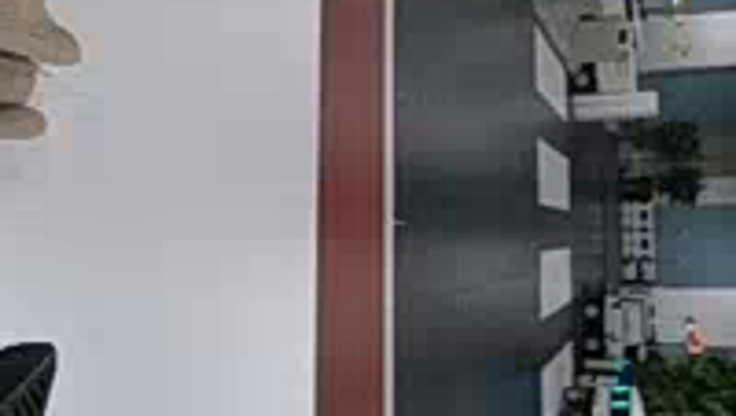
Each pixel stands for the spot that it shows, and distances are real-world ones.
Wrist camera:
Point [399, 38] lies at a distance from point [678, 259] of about 10.3 meters.
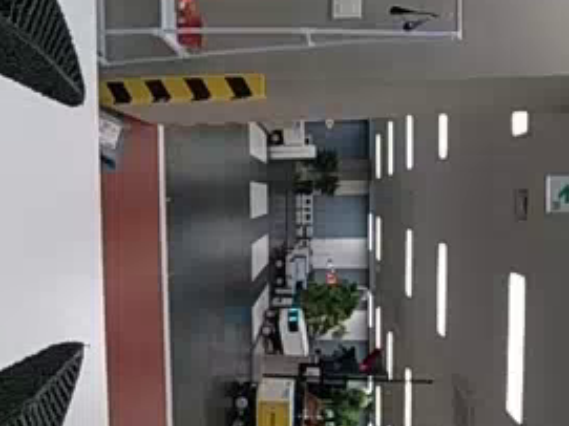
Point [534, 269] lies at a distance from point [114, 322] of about 3.1 meters.
